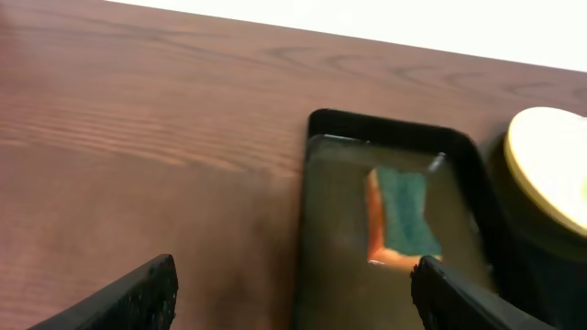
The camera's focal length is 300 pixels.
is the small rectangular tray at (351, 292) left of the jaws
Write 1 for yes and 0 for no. 0
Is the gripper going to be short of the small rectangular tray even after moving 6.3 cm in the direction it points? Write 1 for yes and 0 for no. 1
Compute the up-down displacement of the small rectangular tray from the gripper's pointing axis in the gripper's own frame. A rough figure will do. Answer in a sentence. For the arm to point straight at the small rectangular tray, its up/down shift in the gripper's own frame is 12 cm down.
